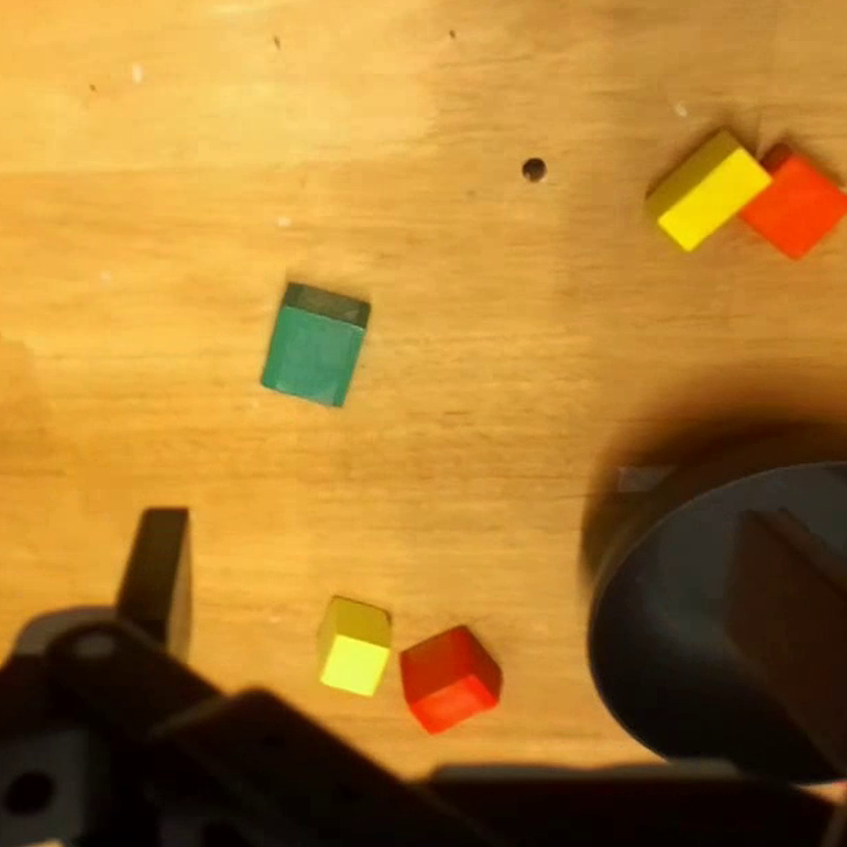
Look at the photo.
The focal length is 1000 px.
Horizontally in the image, is the red block located at (450, 679) on the left or the right of the green block located at (317, 346)?
Answer:
right
Is the red block located at (450, 679) too wide to fit in the gripper, which opens to 100 mm? True or false?
Answer:
false
From this view, does the green block located at (317, 346) appear narrower than 80 mm? True or false?
Answer:
true
